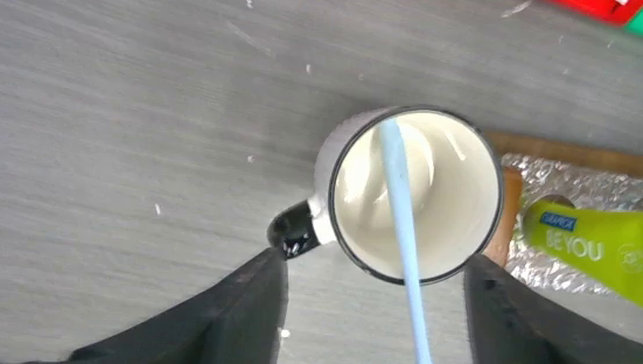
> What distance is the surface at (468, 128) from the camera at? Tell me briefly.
The camera sees the surface at (468, 128) at a depth of 24.6 cm.
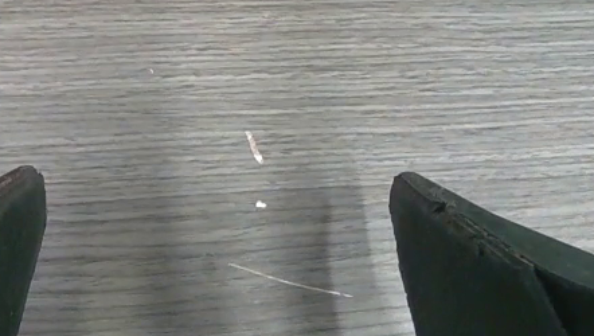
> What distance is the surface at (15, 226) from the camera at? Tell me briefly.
The camera sees the surface at (15, 226) at a depth of 12.3 cm.
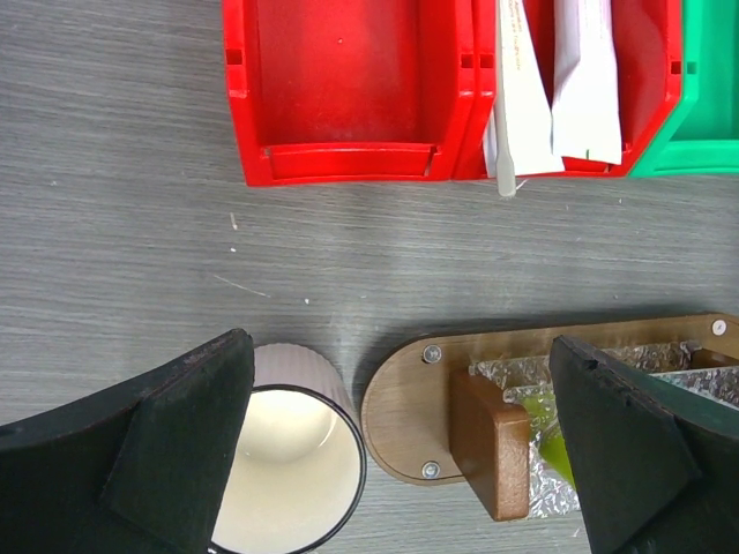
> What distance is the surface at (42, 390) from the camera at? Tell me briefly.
The camera sees the surface at (42, 390) at a depth of 31.3 cm.
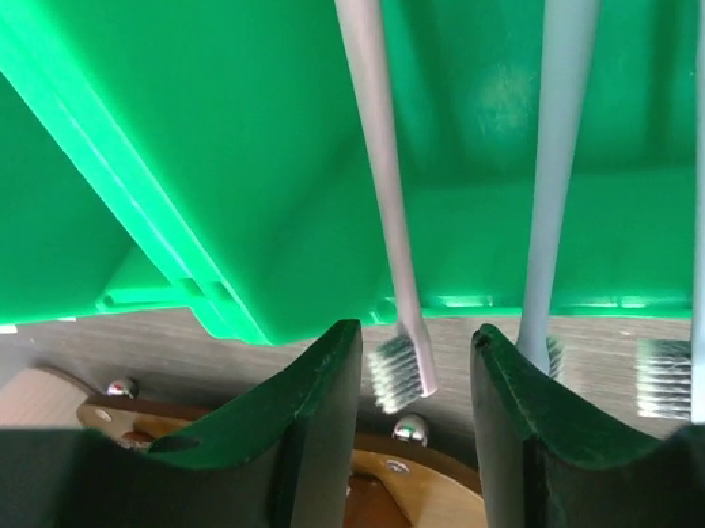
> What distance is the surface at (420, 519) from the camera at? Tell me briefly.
The camera sees the surface at (420, 519) at a depth of 30.7 cm.
